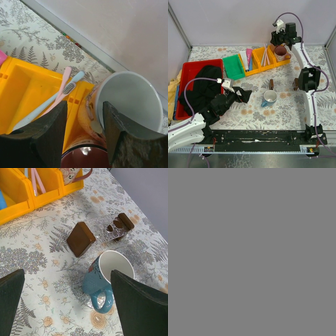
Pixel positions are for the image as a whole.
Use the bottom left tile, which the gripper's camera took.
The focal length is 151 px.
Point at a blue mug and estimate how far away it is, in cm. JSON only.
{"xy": [103, 277], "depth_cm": 26.6}
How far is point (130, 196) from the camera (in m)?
0.793
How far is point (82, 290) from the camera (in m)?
0.359
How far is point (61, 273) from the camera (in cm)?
36.2
